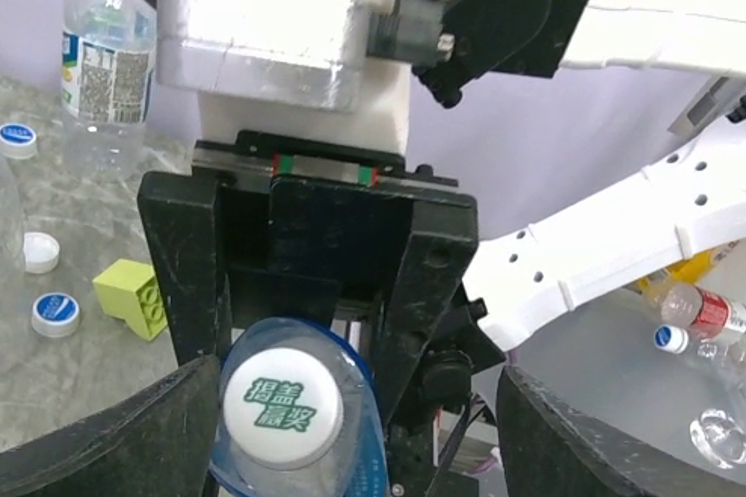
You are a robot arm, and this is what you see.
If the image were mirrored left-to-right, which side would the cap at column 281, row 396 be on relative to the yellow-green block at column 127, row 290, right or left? Left
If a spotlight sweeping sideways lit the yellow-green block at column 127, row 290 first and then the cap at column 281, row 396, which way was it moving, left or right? Right
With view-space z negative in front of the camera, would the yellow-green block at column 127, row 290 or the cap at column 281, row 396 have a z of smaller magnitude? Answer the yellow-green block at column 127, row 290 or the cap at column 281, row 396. The cap
